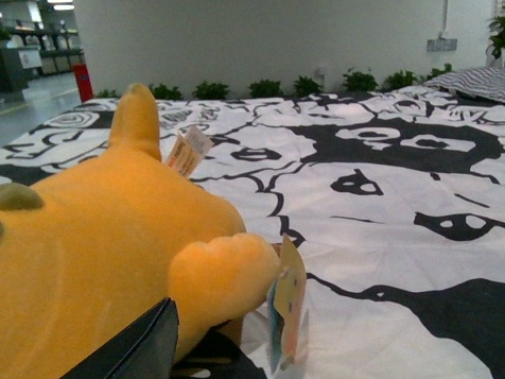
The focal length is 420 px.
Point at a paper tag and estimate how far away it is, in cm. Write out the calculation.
Position in the image: (286, 298)
Edges: (277, 369), (291, 243)
Size in pixels = sqrt((291 - 277)^2 + (369 - 243)^2) = 127 px
True size ≈ 7.6 cm
Distance from the camera = focal length * true size / size in pixels = 420 * 7.6 / 127 = 25.1 cm
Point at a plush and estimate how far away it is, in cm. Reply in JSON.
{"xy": [90, 268], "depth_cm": 15.7}
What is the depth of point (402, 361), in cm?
24.8
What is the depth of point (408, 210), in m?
0.45
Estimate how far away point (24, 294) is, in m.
0.13
